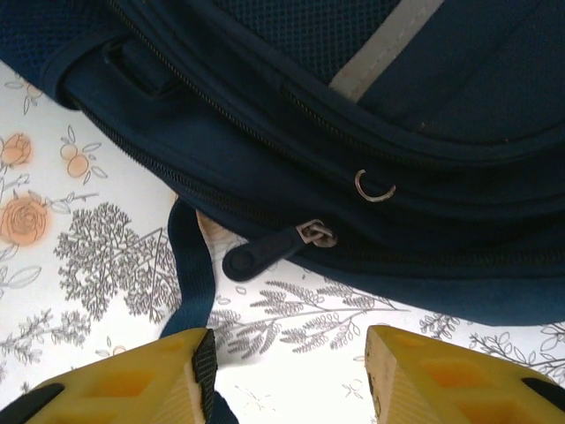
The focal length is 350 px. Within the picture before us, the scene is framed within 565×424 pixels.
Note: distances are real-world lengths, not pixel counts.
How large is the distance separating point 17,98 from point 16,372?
15.0 cm

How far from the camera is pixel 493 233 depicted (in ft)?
0.367

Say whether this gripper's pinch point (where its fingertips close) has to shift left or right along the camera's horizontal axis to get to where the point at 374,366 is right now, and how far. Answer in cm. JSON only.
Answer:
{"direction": "right", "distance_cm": 2.1}

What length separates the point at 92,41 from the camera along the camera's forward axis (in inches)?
5.46

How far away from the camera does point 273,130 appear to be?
0.386 feet

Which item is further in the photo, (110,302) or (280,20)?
(110,302)

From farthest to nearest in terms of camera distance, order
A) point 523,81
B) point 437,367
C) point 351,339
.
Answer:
point 351,339 > point 523,81 > point 437,367

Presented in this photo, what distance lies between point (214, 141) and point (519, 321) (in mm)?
127

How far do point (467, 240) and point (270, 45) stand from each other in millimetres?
89

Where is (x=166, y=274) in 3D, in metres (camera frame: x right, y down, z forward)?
(-0.061, 0.032, 0.176)

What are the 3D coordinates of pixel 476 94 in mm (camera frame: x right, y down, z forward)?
(52, -32, 92)

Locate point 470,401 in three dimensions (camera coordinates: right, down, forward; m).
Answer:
(0.031, 0.032, 0.058)

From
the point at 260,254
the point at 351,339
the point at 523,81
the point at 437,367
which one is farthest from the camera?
the point at 351,339

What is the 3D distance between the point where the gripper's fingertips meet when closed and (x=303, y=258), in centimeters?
3.9

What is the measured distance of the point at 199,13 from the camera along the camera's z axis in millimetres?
106

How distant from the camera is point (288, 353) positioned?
0.544ft

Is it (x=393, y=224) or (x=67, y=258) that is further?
(x=67, y=258)

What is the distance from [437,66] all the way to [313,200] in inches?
2.21

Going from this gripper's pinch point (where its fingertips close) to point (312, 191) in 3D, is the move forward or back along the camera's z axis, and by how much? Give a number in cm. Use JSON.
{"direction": "forward", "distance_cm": 3.0}

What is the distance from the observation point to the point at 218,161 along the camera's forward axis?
130mm

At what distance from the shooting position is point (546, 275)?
0.103 meters

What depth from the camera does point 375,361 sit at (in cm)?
8.4

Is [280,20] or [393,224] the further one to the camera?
[393,224]

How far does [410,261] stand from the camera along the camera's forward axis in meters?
0.114

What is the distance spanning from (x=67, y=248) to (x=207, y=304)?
0.084 meters

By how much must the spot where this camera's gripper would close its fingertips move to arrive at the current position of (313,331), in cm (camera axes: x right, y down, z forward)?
(1.3, 2.2, 7.2)

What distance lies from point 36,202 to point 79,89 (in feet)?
0.269
